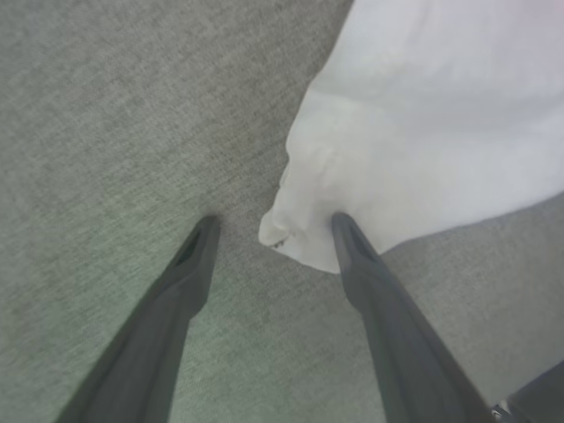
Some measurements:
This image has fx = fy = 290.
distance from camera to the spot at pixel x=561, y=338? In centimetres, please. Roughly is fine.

Roughly 12 centimetres

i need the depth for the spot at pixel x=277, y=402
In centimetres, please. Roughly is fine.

Roughly 11 centimetres

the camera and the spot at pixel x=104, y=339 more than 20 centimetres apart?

No

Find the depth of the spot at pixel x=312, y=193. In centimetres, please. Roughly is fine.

Roughly 10 centimetres

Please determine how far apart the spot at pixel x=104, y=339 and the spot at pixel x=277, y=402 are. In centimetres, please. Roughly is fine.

Roughly 7 centimetres

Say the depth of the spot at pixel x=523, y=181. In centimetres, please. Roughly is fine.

Roughly 10 centimetres

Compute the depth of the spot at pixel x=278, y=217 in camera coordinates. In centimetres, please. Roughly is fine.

Roughly 10 centimetres

